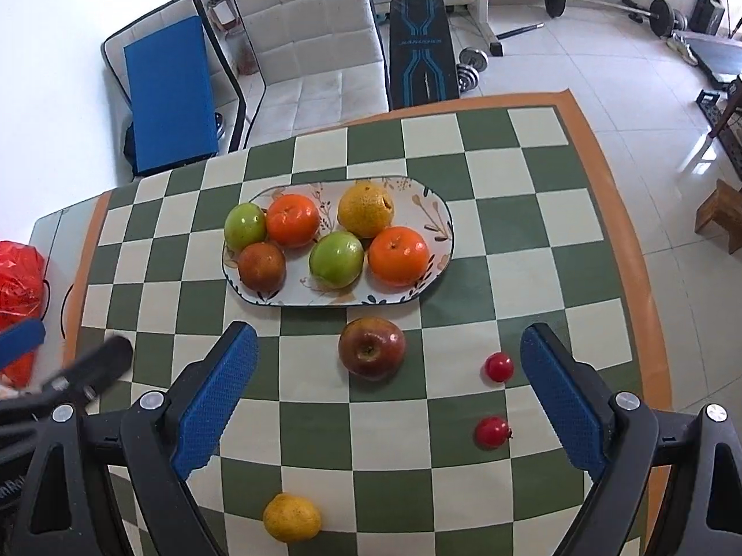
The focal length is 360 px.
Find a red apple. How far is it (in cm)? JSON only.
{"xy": [372, 345], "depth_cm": 31.3}
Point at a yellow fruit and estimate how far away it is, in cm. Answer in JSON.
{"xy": [292, 519], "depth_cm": 24.2}
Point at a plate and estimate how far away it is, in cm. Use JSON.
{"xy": [420, 209], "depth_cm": 41.9}
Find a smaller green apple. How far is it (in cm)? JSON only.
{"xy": [244, 228], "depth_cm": 39.0}
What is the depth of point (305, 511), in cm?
25.5
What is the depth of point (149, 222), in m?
0.493
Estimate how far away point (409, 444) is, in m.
0.312
